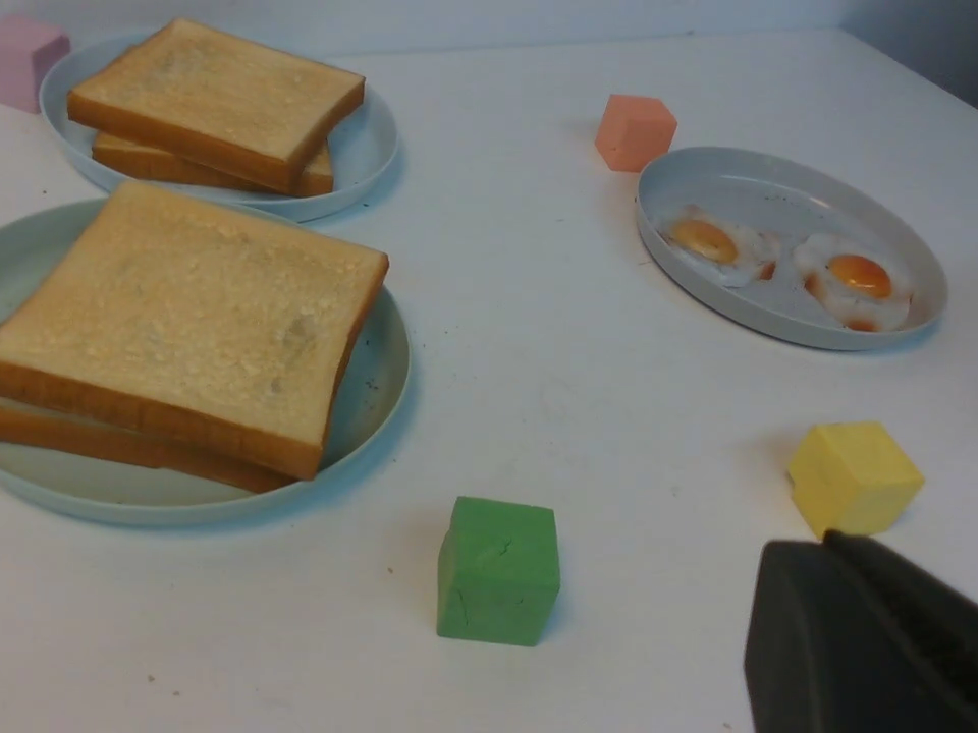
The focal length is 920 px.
Measured in 3D, the distance from the green cube at column 496, row 571 to the yellow cube at column 854, row 476 is 16.1 cm.
To fit around the yellow cube at column 854, row 476, the fingers should spread 4.7 cm.
Of the green cube at column 496, row 571 and the yellow cube at column 854, row 476, the one farther from the camera is the yellow cube.
